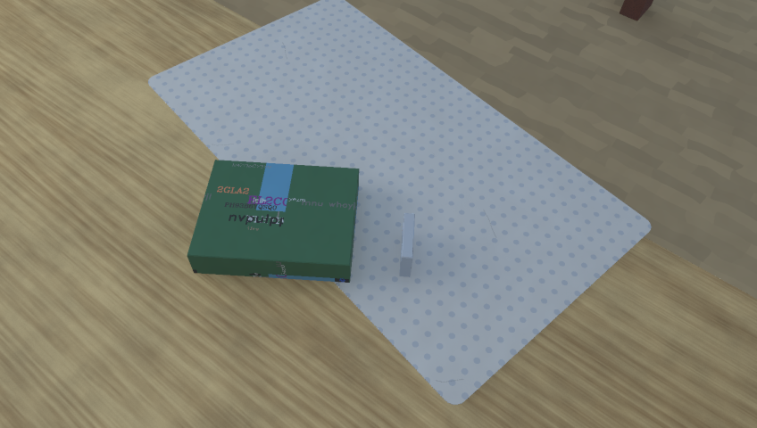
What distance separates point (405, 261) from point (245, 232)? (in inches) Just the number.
6.4
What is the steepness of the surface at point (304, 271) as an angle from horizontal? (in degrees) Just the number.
90
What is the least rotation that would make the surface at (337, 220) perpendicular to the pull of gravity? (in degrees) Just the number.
0
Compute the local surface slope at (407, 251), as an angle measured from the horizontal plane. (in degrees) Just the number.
0
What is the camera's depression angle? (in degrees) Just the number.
53
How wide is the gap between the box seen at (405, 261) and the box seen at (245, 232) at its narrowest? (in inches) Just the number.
1.9
